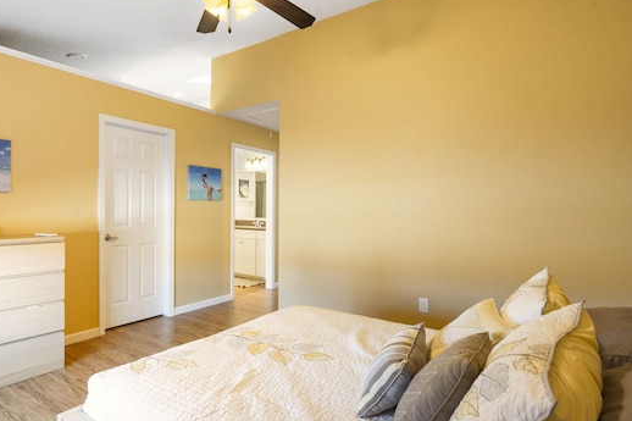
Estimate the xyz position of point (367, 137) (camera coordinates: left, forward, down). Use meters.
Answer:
(-0.45, 3.23, -0.65)

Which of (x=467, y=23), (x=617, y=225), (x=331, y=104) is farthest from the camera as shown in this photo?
(x=331, y=104)

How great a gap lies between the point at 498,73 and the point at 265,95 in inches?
86.4

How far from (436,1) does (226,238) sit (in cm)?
337

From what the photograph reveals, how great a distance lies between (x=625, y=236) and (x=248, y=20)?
134 inches

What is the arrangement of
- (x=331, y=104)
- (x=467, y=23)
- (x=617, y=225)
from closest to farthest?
(x=617, y=225)
(x=467, y=23)
(x=331, y=104)

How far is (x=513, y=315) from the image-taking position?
4.64 ft

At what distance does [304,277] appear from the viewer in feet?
11.7

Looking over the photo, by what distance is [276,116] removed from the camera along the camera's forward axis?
4.54 meters

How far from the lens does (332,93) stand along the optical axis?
342cm

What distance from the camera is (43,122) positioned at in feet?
9.42

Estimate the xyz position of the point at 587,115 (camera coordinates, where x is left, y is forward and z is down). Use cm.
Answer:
(-176, 245, -62)

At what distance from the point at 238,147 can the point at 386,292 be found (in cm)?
278

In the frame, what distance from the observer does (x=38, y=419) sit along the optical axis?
1.96 m

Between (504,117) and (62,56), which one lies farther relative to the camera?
(62,56)

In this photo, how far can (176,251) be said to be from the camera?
398 cm

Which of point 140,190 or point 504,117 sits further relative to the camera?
point 140,190

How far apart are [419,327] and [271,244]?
4174 millimetres

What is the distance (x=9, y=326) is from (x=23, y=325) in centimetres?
8

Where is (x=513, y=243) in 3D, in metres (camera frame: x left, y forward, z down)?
(-1.40, 2.65, 0.24)

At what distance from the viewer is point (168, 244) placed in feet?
12.9

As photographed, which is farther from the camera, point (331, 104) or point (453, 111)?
point (331, 104)

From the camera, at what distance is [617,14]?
239cm
